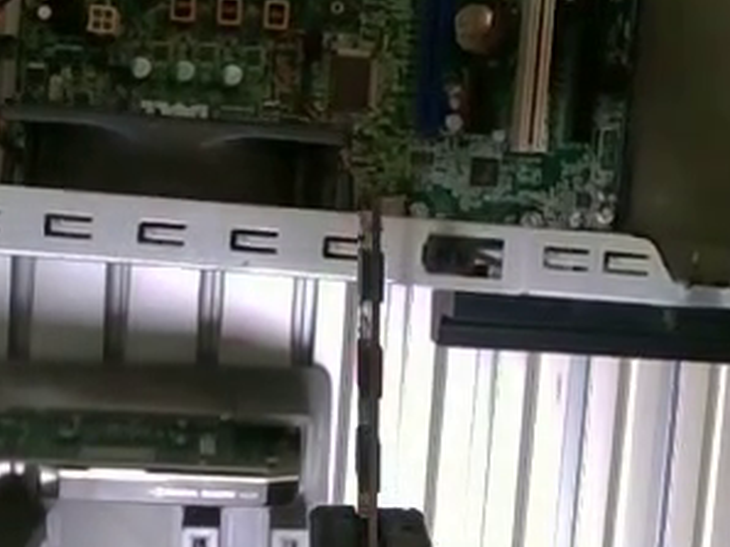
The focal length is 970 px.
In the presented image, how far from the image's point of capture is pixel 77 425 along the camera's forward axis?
0.356m

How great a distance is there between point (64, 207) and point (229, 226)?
3.9cm

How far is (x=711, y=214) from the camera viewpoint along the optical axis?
28.2 cm

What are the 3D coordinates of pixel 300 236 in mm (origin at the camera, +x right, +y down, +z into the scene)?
(-16, -9, 230)

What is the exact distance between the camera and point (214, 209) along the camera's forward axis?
0.745 ft

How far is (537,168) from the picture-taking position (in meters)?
0.396

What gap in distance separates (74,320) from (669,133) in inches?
9.45

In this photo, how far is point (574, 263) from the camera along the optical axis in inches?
9.39

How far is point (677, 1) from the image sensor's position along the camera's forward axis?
0.337 meters

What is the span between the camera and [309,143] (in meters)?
0.247

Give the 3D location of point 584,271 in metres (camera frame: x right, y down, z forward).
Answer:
(0.053, -0.001, 0.239)

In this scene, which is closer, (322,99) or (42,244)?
(42,244)

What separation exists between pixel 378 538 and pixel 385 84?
25.9 cm

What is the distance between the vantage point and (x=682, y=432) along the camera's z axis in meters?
0.430

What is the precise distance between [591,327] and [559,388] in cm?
15.6

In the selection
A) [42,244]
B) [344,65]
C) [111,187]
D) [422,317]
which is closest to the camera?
[42,244]

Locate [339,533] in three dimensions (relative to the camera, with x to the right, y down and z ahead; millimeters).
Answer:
(-4, 41, 155)

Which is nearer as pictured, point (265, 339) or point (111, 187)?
point (111, 187)

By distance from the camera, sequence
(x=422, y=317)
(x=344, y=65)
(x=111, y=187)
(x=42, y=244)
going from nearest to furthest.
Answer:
1. (x=42, y=244)
2. (x=111, y=187)
3. (x=344, y=65)
4. (x=422, y=317)

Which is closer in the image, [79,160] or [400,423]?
[79,160]

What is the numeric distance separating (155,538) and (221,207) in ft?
0.726

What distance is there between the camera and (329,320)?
1.325 ft

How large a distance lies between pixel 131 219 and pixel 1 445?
14.4cm
